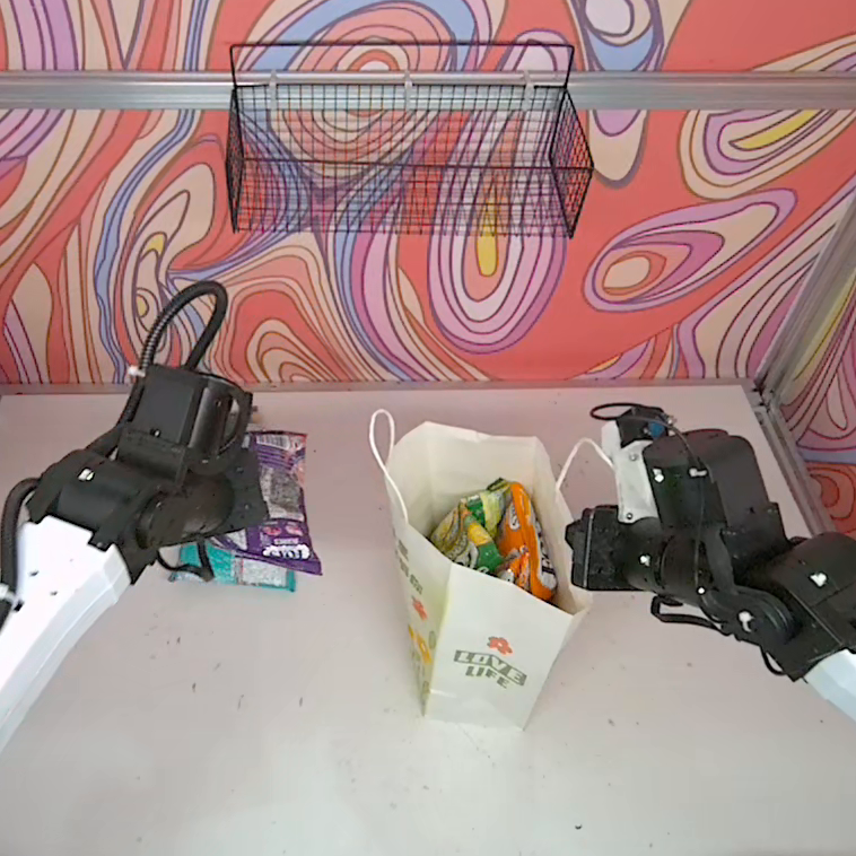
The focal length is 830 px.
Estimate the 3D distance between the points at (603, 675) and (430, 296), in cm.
55.7
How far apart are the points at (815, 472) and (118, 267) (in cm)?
102.8
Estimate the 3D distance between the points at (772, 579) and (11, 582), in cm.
45.2
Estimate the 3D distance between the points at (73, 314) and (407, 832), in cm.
81.3
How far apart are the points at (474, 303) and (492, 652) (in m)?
0.563
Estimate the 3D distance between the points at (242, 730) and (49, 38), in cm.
78.6
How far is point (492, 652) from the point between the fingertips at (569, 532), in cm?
14.2
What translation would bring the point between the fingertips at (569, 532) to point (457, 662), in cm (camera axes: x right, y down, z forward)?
-9.2, 13.5, 7.0
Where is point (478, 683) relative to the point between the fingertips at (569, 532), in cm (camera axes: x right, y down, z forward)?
-7.0, 16.0, 8.4
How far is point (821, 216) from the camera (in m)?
1.073
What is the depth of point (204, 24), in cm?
89.8
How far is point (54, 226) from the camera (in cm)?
106.9
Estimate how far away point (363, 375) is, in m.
1.274
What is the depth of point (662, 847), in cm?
82.7
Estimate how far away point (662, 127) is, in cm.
98.8
